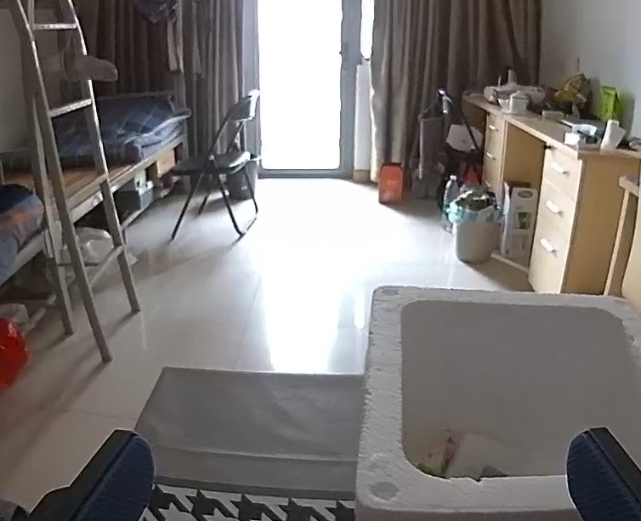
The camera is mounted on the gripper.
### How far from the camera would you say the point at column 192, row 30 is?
About 319.1 centimeters

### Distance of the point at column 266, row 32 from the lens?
About 350.3 centimeters

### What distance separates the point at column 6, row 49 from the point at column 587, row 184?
About 319.1 centimeters

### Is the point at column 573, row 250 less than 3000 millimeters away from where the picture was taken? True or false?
True

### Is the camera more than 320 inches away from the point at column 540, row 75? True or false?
False

